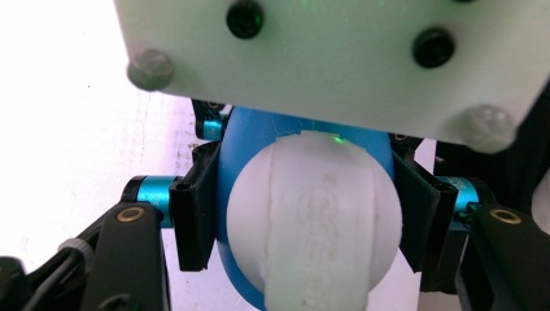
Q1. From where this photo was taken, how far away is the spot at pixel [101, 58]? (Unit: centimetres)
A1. Approximately 29.9 centimetres.

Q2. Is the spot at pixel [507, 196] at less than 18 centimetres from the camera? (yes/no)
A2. no

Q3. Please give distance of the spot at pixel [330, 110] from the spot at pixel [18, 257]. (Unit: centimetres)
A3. Close to 38.7 centimetres.

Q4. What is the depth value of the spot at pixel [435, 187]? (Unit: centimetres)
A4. 7.7 centimetres or so.

